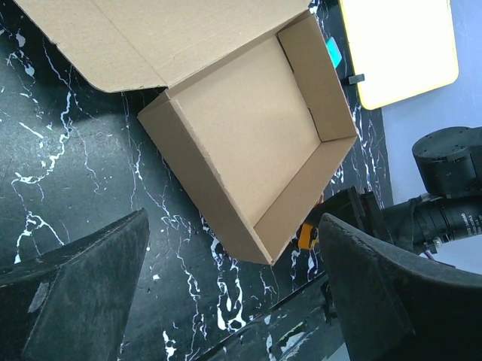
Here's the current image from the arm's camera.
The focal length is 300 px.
How far is the box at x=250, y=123 beyond where the jaws currently end, along the gripper axis?
A) 21 centimetres B) 12 centimetres
A)
can u tell if the box is left or right of gripper
A) left B) right
B)
